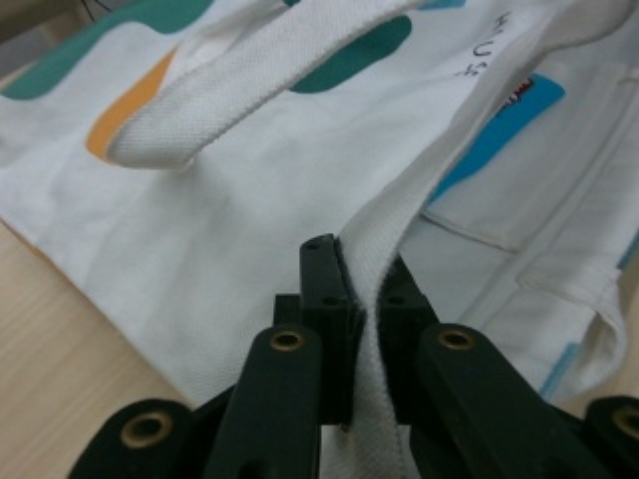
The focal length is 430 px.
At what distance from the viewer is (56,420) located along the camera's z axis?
7.45 inches

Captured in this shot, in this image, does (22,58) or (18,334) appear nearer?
(18,334)

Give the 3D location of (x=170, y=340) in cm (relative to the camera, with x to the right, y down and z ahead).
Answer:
(-6.5, 4.4, 18.6)

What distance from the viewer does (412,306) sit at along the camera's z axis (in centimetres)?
8.1

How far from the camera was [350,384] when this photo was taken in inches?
3.35

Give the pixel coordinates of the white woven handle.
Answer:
[256, 76]

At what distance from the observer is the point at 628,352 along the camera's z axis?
178 millimetres

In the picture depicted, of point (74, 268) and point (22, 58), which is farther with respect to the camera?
point (22, 58)

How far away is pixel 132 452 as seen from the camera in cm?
5.3

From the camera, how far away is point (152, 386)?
19.4 centimetres

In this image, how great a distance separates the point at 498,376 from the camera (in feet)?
0.208

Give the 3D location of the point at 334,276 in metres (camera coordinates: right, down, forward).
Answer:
(0.003, 0.008, 0.092)

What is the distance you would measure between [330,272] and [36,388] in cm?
18.5

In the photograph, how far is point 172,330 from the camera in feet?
0.618

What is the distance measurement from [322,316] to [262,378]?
20mm

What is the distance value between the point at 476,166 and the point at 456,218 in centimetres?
3.5

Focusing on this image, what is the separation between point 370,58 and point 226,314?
0.176 m

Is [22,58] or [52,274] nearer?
[52,274]
